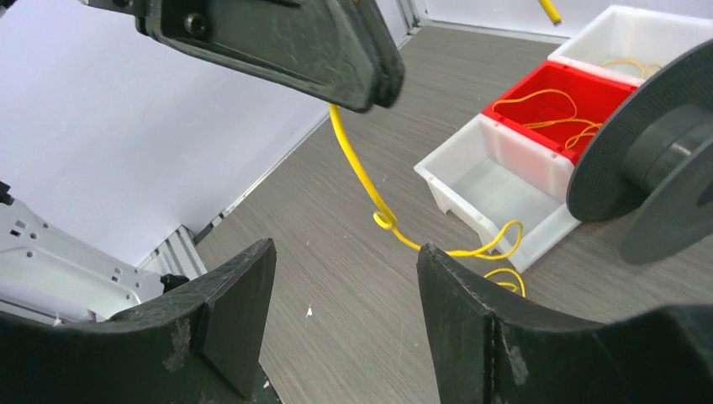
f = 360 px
Aligning the TCP with the thin flange located at (604, 197) requires a shift to the right.
The spool located at (645, 167) is positioned to the gripper's right.
Along the tool axis, the spool located at (645, 167) sits beyond the tool tip by 14.9 cm.
Looking down the gripper's axis, the fingertips are behind the thin flange located at (604, 197) by 15.8 cm.
